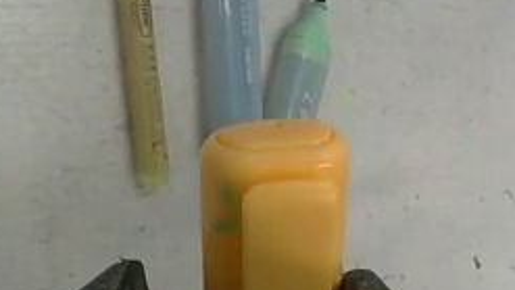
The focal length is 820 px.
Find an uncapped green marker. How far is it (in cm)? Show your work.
Position in the image: (299, 59)
Endpoints: (275, 50), (329, 63)
Apparent size = sqrt((329 - 275)**2 + (63 - 50)**2) = 56 px
True size ~ 2.4 cm
Depth = focal length * true size / apparent size = 820 * 2.4 / 56 = 35.1 cm
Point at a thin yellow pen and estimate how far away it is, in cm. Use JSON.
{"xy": [134, 38], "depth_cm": 29.1}
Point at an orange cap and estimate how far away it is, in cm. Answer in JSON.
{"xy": [276, 249], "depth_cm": 13.0}
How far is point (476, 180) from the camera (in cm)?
44.2
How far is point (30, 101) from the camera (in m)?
0.276
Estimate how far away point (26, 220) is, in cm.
27.9
